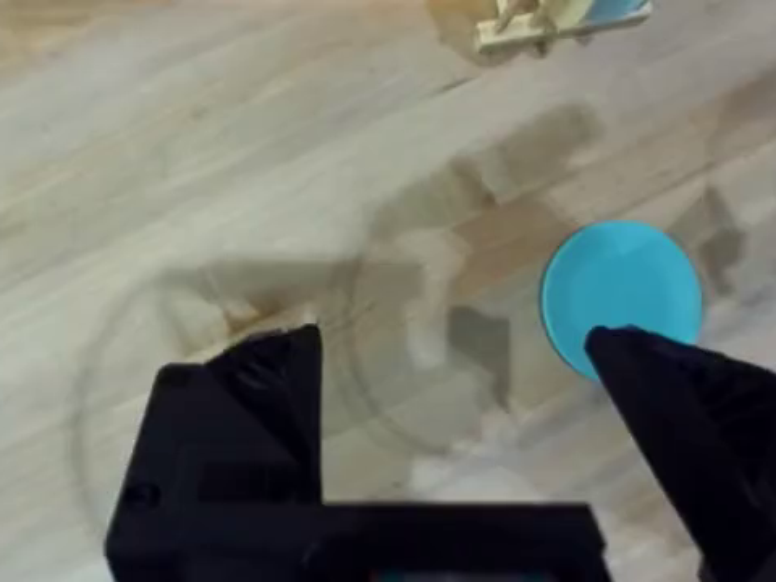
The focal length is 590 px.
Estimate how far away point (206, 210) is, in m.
0.394
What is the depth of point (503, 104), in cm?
41.6
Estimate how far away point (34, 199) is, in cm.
38.6
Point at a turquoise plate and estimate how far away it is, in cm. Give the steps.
Pixel: (621, 295)
Opposite edges: (543, 321), (692, 264)
Span in the image = √((692 - 543)² + (321 - 264)²) = 160 px
Real span ≈ 11.5 cm
Distance from the camera = focal length × real span / span in the image = 590 × 11.5 / 160 = 42.4 cm
